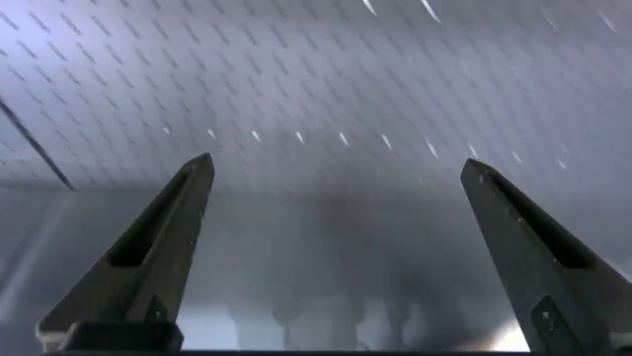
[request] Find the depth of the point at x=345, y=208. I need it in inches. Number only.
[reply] 17.4
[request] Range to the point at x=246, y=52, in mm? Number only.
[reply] 294
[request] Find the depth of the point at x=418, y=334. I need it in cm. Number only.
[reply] 33.8
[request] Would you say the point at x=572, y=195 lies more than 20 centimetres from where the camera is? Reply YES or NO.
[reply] YES
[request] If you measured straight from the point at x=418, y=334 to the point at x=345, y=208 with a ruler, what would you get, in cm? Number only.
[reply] 17.6
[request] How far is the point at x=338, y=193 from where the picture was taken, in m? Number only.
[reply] 0.450
